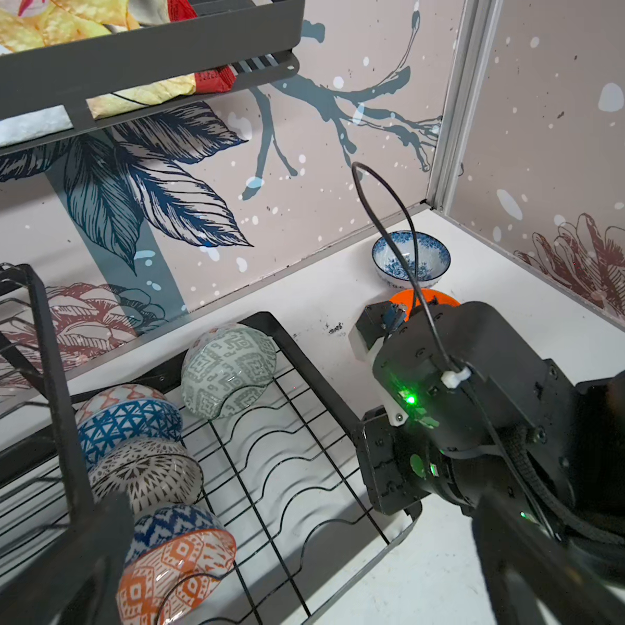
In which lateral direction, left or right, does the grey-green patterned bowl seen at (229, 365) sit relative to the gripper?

Left, judging by the image.

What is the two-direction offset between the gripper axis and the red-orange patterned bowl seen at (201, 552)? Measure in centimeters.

Move 8 centimeters left and 20 centimeters down.

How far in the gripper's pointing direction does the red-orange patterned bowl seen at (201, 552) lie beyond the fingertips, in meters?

0.10 meters.

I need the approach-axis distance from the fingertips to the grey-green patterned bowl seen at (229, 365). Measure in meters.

0.27 meters in the pointing direction.

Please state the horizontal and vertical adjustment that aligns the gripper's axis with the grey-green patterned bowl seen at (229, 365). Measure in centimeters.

You'd move 8 centimeters left and 16 centimeters down.

